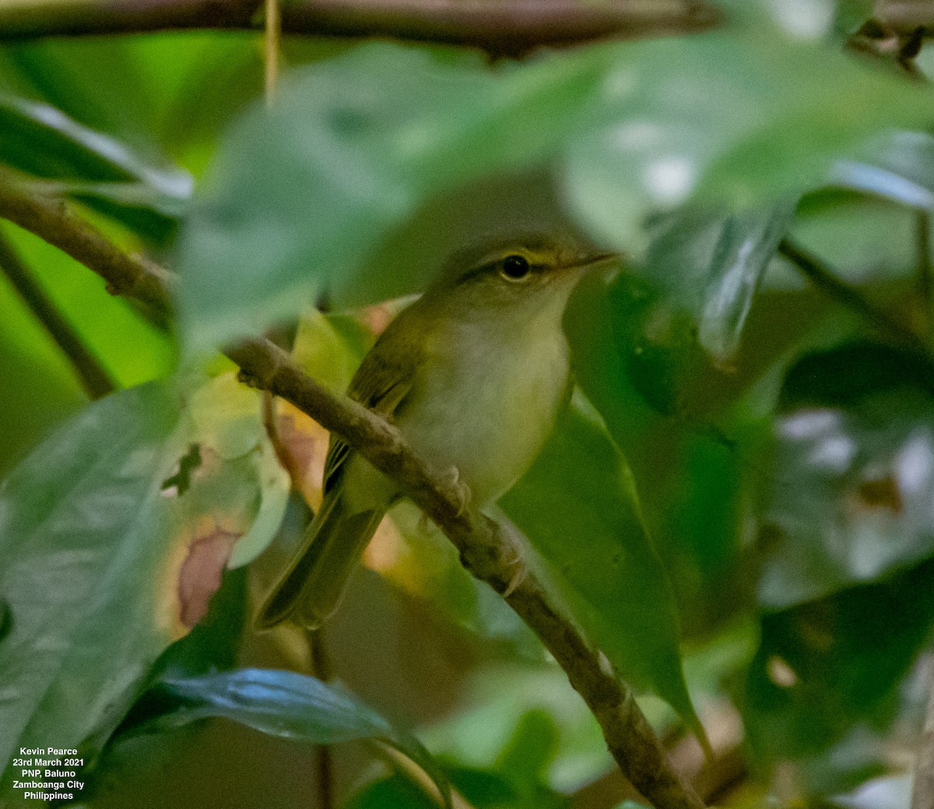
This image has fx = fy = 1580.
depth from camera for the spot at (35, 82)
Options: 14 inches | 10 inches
14 inches
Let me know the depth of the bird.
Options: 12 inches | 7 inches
12 inches
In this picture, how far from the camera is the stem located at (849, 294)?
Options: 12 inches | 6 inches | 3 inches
12 inches
